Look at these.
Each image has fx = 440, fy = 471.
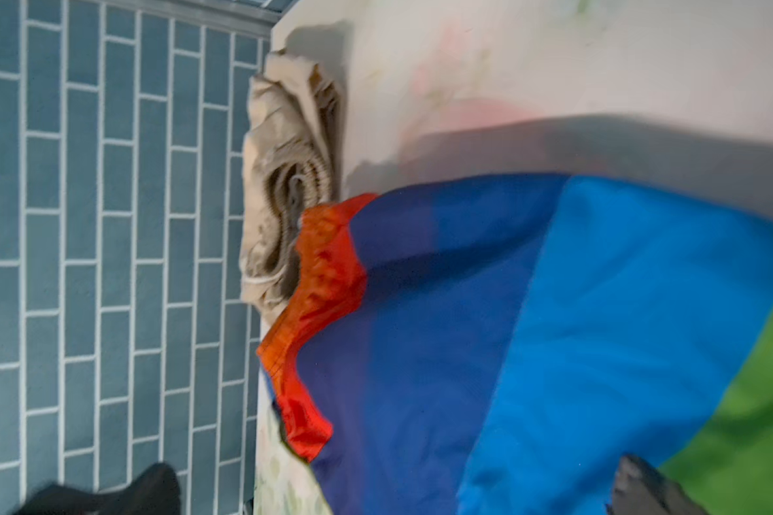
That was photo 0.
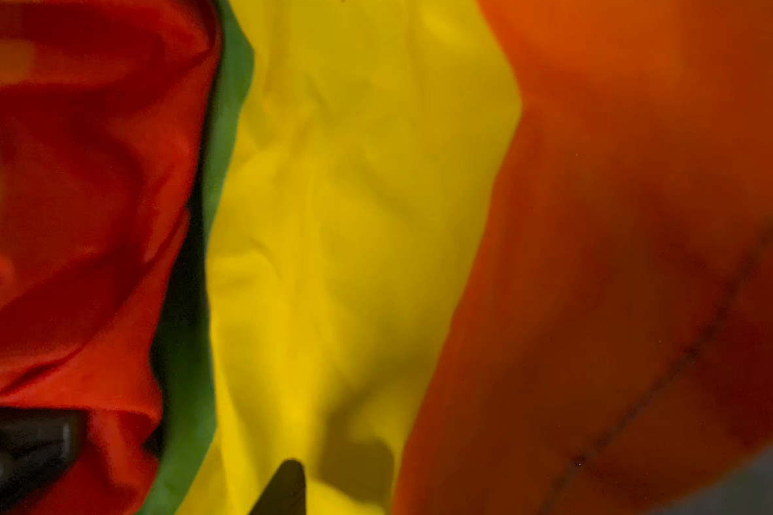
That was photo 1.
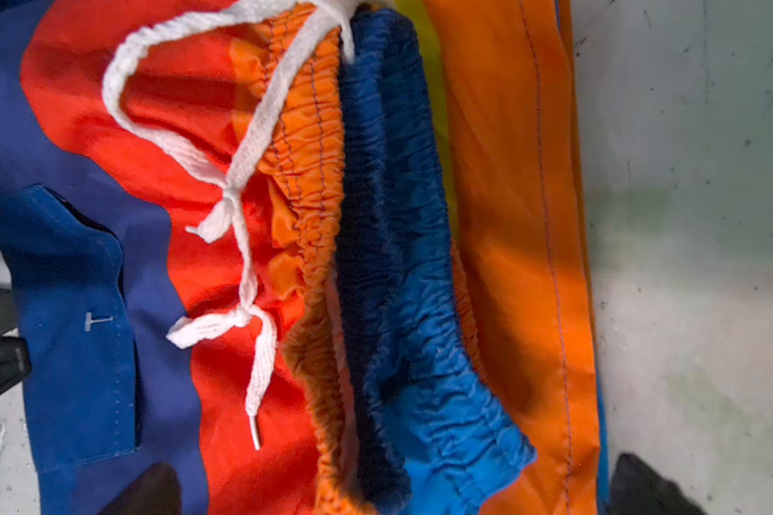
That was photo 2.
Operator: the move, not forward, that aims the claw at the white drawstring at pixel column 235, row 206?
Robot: The move is 5.0 cm to the left and 2.4 cm up.
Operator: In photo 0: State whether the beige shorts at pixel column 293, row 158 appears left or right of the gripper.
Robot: I'm going with left.
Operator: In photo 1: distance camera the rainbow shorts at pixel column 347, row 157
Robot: Close to 9.3 cm.
